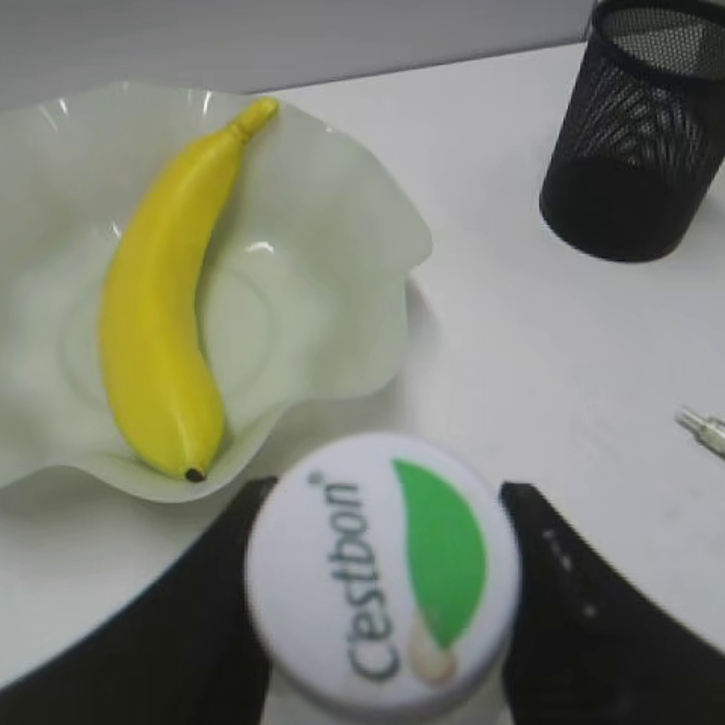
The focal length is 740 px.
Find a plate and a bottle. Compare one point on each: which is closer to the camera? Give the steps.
Plate: pixel (6, 219), depth ≈ 32.0 cm
Bottle: pixel (382, 559), depth ≈ 8.3 cm
Depths: 8.3 < 32.0
Closer: bottle
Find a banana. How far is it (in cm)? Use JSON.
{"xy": [162, 388], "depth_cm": 24.4}
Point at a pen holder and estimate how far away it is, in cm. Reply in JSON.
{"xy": [621, 135], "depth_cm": 33.5}
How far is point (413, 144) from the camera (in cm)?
42.9
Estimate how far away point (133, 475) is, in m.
0.225
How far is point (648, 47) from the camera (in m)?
0.363
